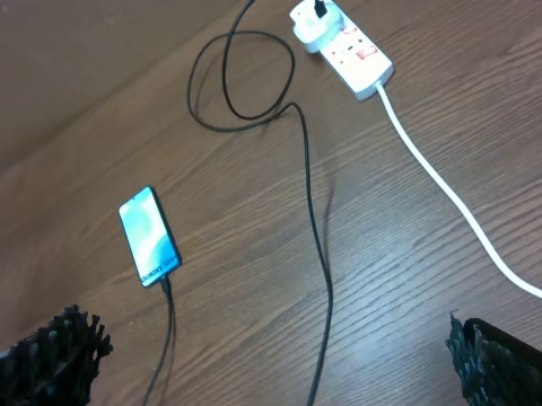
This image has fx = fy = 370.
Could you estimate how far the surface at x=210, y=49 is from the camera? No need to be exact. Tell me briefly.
Depth: 67 cm.

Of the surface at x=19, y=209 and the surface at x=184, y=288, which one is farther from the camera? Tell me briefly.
The surface at x=19, y=209, by depth.

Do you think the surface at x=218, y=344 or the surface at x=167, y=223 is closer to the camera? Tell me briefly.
That would be the surface at x=218, y=344.

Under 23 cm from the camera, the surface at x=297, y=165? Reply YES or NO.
NO

